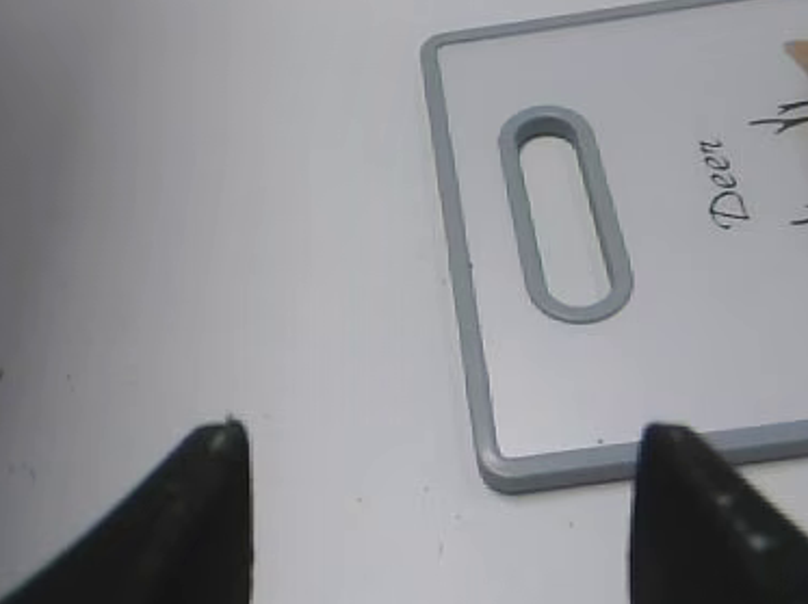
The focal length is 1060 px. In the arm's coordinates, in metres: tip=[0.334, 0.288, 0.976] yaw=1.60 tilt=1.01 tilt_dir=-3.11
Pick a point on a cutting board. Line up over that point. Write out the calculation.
Cutting board: pixel (752, 317)
Where the gripper would land: below the image
Error right in the image ≈ 0.116 m
Error up in the image ≈ 0.158 m
Image right, in the arm's axes = (cos(yaw), sin(yaw)) = (cos(1.60), sin(1.60)) = (-0.029, 1.000)
Image up, in the arm's axes = (-sin(yaw), cos(yaw)) = (-1.000, -0.029)
Move = error right × image right + error up × image up = 0.116 × (-0.029, 1.000) + 0.158 × (-1.000, -0.029) = (-0.161, 0.111) m
Target = tip + move = (0.334, 0.288) + (-0.161, 0.111) = (0.173, 0.399) m
Distance to move = √((-0.161)² + 0.111²) = 0.196 m
Lined up before moving (within 0.02 m)? 0.196 ≥ 0.02, so no
